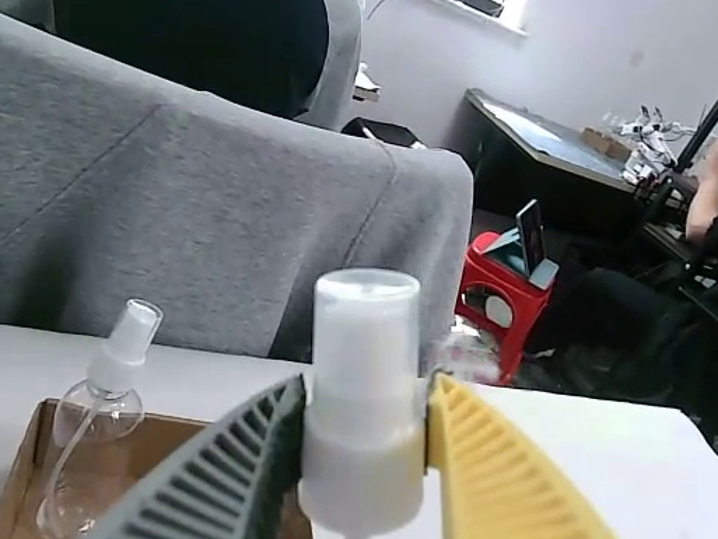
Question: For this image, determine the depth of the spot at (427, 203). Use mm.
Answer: about 577mm

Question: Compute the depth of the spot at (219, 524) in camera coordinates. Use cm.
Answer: about 8.9cm

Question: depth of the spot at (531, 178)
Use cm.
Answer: about 213.2cm

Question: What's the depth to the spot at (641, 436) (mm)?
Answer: about 641mm

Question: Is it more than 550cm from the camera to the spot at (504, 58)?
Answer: no

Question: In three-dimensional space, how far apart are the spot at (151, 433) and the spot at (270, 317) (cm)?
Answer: about 19.1cm

